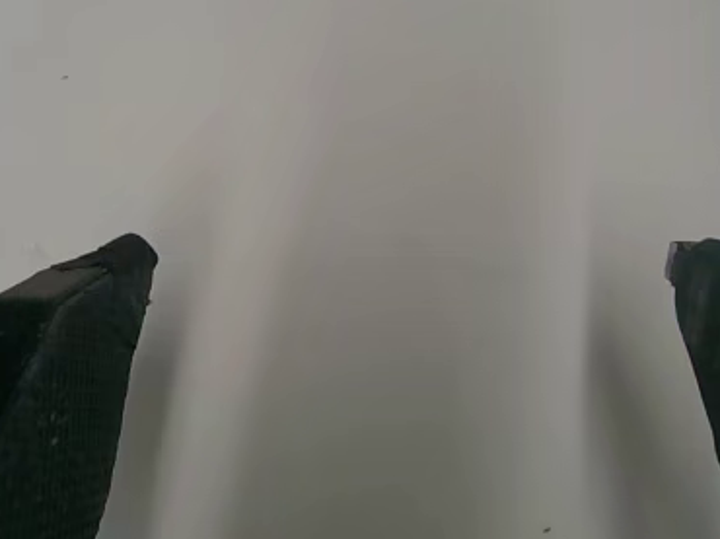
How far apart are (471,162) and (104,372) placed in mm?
87

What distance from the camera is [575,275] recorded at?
138 millimetres

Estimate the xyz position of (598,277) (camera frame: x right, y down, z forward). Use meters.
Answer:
(0.042, 0.001, 0.138)

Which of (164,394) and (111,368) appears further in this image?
(164,394)

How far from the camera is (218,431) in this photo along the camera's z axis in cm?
13.2

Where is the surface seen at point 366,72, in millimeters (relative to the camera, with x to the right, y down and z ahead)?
(1, -41, 159)

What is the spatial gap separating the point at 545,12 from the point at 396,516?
106 mm

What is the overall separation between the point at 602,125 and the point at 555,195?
18 millimetres

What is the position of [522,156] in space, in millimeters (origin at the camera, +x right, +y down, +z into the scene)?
(32, -22, 148)

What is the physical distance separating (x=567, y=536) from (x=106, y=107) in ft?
0.396

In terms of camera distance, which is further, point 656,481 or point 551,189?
point 551,189

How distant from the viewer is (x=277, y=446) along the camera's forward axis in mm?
131

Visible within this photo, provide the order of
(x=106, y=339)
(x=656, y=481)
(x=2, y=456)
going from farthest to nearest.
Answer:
(x=656, y=481) > (x=106, y=339) > (x=2, y=456)

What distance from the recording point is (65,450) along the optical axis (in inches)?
2.98

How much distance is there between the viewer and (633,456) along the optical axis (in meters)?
0.125

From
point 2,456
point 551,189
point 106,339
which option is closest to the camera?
point 2,456

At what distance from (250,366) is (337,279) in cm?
2.2

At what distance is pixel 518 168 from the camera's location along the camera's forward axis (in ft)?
0.484

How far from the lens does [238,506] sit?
127 millimetres

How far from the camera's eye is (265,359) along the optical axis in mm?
137

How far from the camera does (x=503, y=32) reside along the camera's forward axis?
0.160 meters
